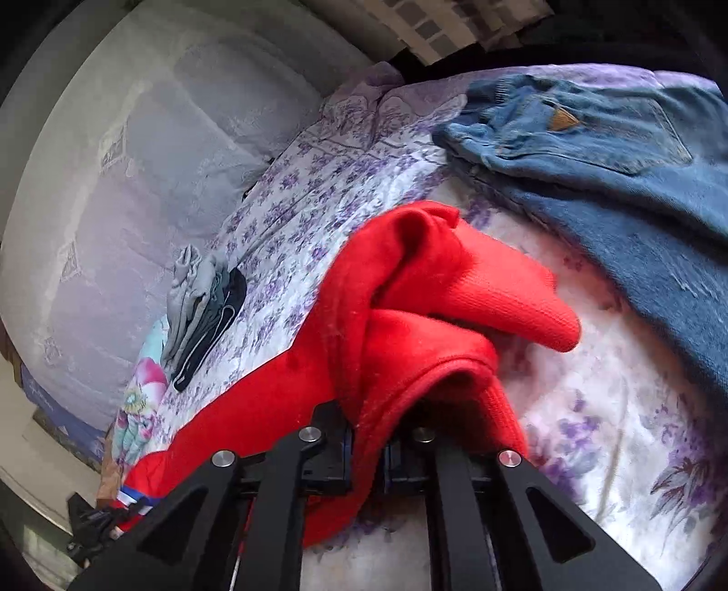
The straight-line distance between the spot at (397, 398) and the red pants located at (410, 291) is 3.2 cm.
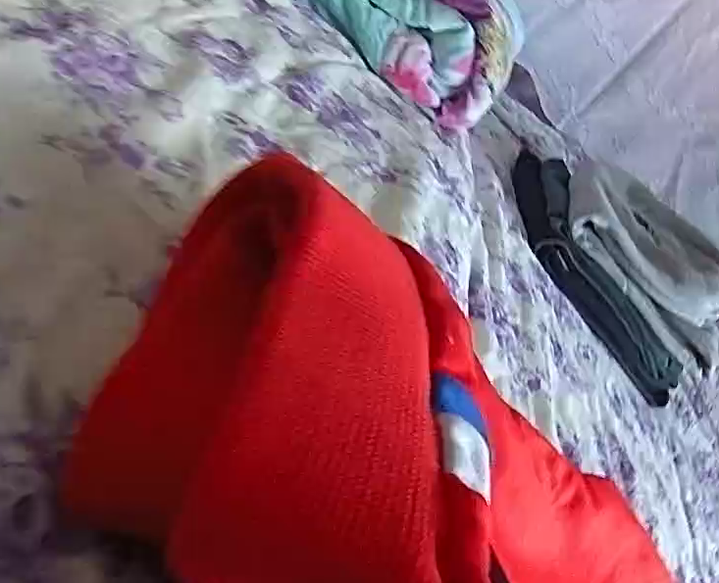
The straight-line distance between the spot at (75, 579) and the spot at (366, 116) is 32.3 cm.
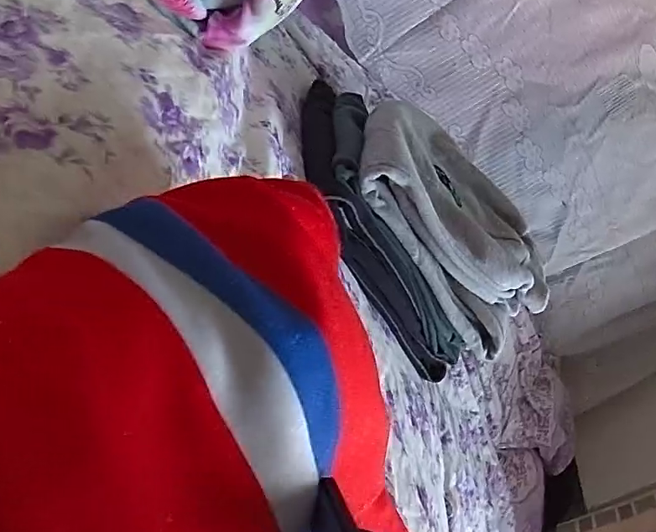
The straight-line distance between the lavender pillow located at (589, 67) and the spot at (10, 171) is 80.8 cm.
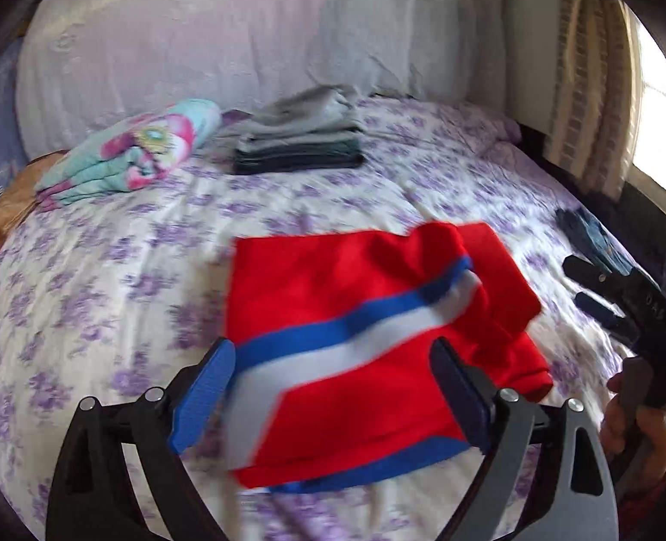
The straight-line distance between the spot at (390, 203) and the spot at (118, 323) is 36.0 cm.
